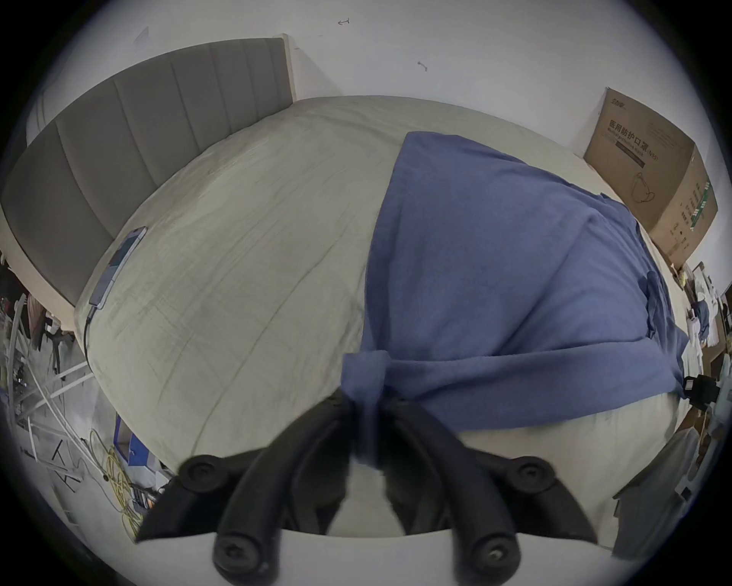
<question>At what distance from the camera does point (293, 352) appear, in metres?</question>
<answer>0.128 metres</answer>
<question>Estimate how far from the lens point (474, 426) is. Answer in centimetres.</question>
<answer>10.5 centimetres</answer>
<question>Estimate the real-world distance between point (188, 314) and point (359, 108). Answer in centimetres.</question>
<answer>67.1 centimetres</answer>
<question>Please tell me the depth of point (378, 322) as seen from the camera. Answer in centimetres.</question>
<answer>13.8 centimetres</answer>
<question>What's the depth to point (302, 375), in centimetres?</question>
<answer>12.0 centimetres</answer>
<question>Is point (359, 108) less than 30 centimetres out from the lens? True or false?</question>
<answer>False</answer>
